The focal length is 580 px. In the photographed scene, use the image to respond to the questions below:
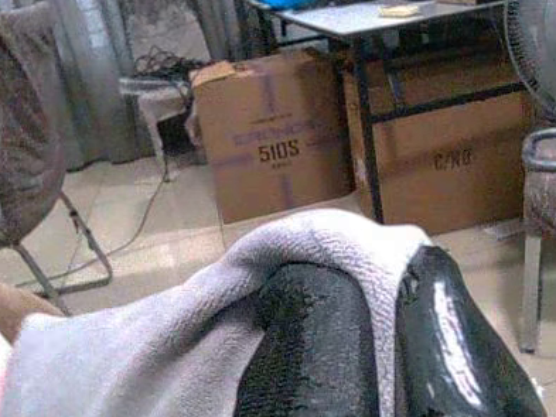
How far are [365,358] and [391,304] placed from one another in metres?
0.011

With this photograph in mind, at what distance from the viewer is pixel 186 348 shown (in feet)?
0.351

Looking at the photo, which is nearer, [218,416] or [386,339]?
[386,339]

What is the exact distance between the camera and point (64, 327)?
161 millimetres

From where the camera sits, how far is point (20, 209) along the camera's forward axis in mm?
1411

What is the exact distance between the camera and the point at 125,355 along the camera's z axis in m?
0.111

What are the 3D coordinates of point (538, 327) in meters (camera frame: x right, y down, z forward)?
(0.603, 0.276, 1.296)

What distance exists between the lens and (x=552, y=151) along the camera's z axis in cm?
116.2

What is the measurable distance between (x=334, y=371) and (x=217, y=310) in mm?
44

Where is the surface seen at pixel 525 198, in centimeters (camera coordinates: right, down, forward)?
(47.8, -1.9, 108.6)

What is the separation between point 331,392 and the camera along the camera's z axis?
0.061m

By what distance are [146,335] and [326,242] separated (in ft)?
0.148

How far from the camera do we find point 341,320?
0.070 metres

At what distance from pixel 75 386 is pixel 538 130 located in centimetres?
140.9

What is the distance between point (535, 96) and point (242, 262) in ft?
4.042

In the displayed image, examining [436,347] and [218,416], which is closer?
[436,347]

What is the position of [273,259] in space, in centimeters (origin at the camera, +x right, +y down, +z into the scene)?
(-0.1, 0.8, 9.2)

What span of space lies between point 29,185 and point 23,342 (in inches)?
53.81

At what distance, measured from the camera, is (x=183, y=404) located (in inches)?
4.08

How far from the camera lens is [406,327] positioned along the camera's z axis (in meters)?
0.069
